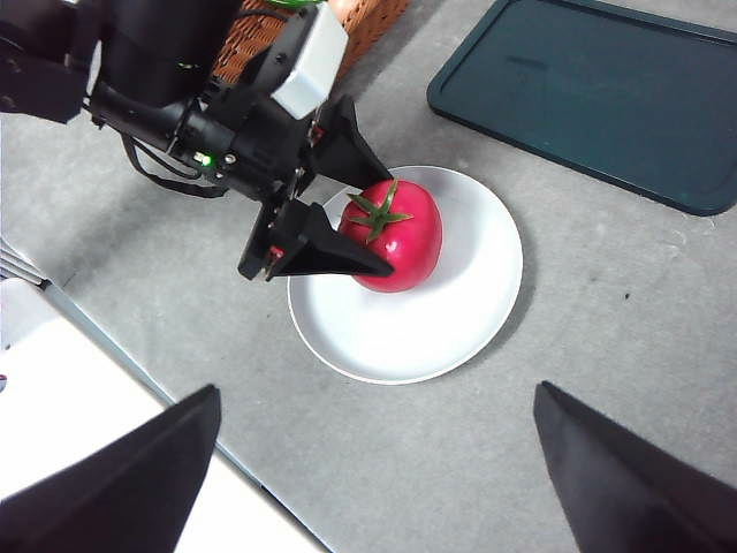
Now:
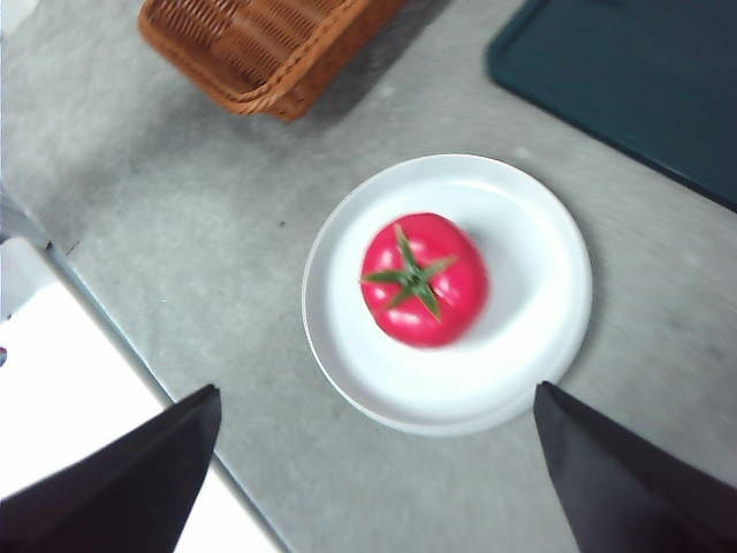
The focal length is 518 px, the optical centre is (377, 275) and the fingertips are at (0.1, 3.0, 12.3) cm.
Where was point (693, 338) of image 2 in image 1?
[607, 286]
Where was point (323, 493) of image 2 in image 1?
[315, 456]
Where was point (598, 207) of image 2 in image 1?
[526, 199]
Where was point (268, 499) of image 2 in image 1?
[267, 469]
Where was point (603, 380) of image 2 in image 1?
[541, 327]
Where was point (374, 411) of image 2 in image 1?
[358, 376]
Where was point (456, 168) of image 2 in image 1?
[411, 175]
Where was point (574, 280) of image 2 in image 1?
[508, 250]
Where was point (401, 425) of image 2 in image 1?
[381, 382]
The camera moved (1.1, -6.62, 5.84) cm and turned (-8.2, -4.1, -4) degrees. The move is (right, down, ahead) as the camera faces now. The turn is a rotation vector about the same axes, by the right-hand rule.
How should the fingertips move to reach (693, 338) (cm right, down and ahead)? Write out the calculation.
In image 1: (607, 286)
Lens distortion: small
Corrected for the turn = (607, 286) rotated by (8.2, 4.1, 4) degrees = (655, 229)
Shift in y = 229 − 338 = -109 px
Pixels from centre = 229 − 275 = -46 px
Depth = (focal length × move down − pixels from centre × move ahead) ÷ shift = (518 × (-6.62) − (-46) × 5.84) ÷ (-109) = (-3429.16 − (-268.64)) ÷ (-109) = -3160.52 ÷ (-109) = 29.0 cm
Right of the camera = (x − centre x) × depth ÷ focal length = (693 − 377) × 29.0 ÷ 518 = 17.7 cm
Down from the camera = (y − centre y) × depth ÷ focal length = (338 − 275) × 29.0 ÷ 518 = 3.5 cm
Offset = (right, down, depth) − fingertips = (17.7, 3.5, 29.0) − (0.1, 3.0, 12.3) = (17.6, 0.5, 16.7) cm
Between the fingers? no
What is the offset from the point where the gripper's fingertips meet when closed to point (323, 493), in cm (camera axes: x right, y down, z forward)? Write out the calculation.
In image 1: (315, 456)
Lens distortion: small
Corrected for the turn = (315, 456) rotated by (8.2, 4.1, 4) degrees = (345, 372)
Shift in y = 372 − 493 = -121 px
Pixels from centre = 372 − 275 = 97 px
Depth = (focal length × move down − pixels from centre × move ahead) ÷ shift = (518 × (-6.62) − 97 × 5.84) ÷ (-121) = (-3429.16 − 566.48) ÷ (-121) = -3995.64 ÷ (-121) = 33.0 cm
Right of the camera = (x − centre x) × depth ÷ focal length = (323 − 377) × 33.0 ÷ 518 = -3.4 cm
Down from the camera = (y − centre y) × depth ÷ focal length = (493 − 275) × 33.0 ÷ 518 = 13.9 cm
Offset = (right, down, depth) − fingertips = (-3.4, 13.9, 33.0) − (0.1, 3.0, 12.3) = (-3.5, 10.9, 20.7) cm
Between the fingers? no
